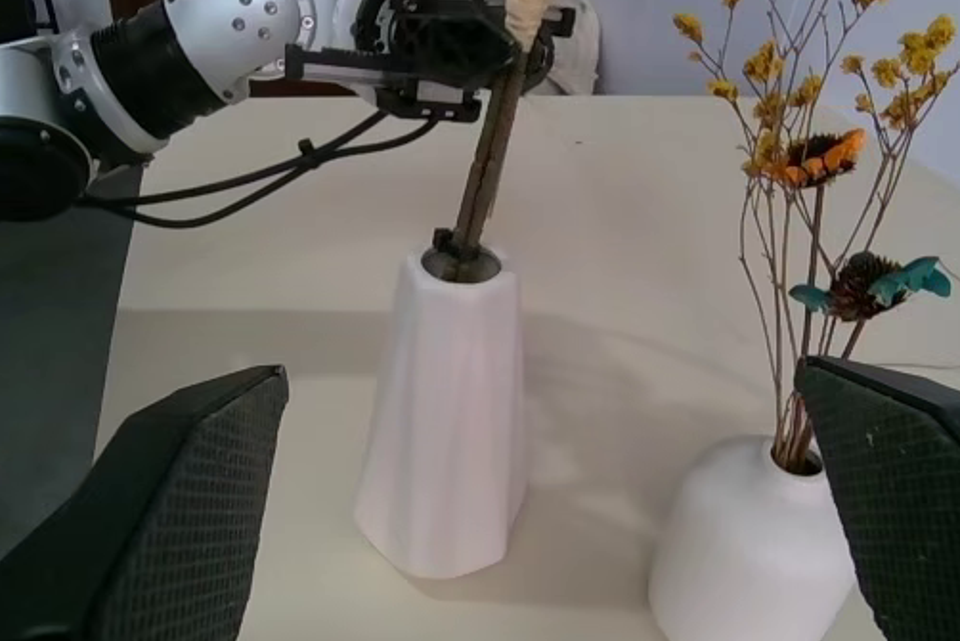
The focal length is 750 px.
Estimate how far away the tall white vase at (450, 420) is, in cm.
30.1
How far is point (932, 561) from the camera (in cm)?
7.4
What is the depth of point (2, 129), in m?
0.32
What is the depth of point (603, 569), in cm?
34.8
